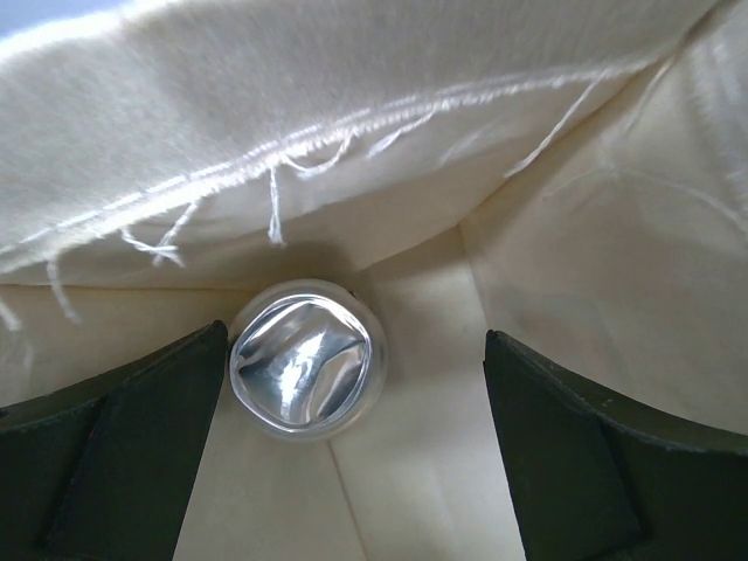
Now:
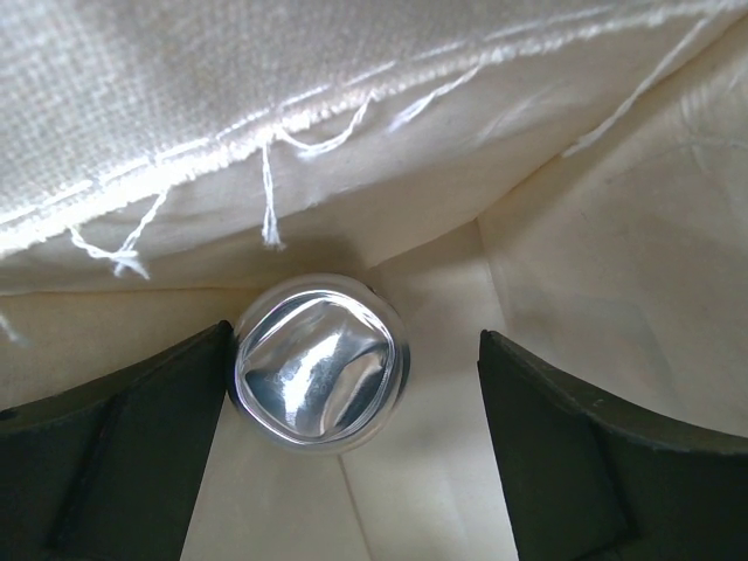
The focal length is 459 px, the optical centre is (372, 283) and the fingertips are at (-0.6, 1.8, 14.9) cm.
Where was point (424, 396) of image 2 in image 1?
[412, 394]
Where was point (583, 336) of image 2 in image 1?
[553, 329]
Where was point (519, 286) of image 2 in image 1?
[497, 287]
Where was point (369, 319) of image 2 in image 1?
[349, 320]
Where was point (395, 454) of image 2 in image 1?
[385, 448]
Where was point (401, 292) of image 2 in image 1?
[389, 293]
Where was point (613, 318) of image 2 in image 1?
[576, 311]
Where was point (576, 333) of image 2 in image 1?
[548, 327]
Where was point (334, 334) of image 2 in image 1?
[318, 333]
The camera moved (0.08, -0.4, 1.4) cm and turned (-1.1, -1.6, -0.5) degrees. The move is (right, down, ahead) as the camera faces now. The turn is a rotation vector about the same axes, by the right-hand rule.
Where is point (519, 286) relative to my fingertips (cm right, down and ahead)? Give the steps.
In image 1: (497, 287)
Lens distortion: small
With the camera's turn undone = (497, 287) rotated by (1.1, 1.6, 0.5) degrees = (511, 279)
Shift in x = 511 - 519 = -8 px, too small to triangulate
Estimated depth ≈ 23.5 cm
Right of the camera = (x - centre x) * depth / focal length = (519 - 372) * 23.5 / 459 = 7.5 cm
Down from the camera = (y - centre y) * depth / focal length = (286 - 283) * 23.5 / 459 = 0.2 cm
Offset = (right, down, depth) - fingertips = (7.5, 0.2, 23.5) - (-0.6, 1.8, 14.9) = (8.1, -1.6, 8.6) cm
Between the fingers? no
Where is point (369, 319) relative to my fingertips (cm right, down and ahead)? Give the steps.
In image 1: (349, 320)
Lens distortion: small
With the camera's turn undone = (349, 320) rotated by (1.1, 1.6, 0.5) degrees = (362, 311)
Shift in y = 311 - 319 = -8 px, too small to triangulate
Estimated depth ≈ 13.5 cm
Right of the camera = (x - centre x) * depth / focal length = (369 - 372) * 13.5 / 459 = -0.1 cm
Down from the camera = (y - centre y) * depth / focal length = (319 - 283) * 13.5 / 459 = 1.1 cm
Offset = (right, down, depth) - fingertips = (-0.1, 1.1, 13.5) - (-0.6, 1.8, 14.9) = (0.5, -0.7, -1.4) cm
Between the fingers? maybe
